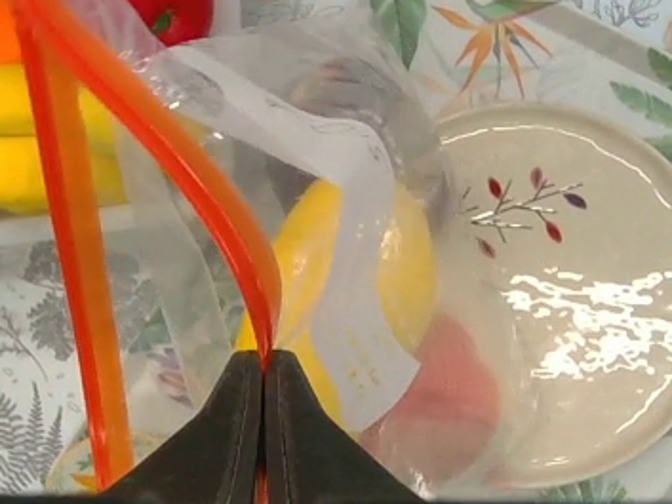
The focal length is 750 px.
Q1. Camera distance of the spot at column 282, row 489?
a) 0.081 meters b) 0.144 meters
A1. a

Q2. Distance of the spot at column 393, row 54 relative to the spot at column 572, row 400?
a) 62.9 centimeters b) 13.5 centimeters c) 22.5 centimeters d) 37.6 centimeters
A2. c

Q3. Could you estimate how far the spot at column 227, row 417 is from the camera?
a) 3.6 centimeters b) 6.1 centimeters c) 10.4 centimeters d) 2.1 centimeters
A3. c

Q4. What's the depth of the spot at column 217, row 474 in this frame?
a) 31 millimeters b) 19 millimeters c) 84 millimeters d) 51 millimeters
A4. c

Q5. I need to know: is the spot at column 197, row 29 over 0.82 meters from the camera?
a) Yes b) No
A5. b

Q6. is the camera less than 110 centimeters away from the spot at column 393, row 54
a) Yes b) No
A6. a

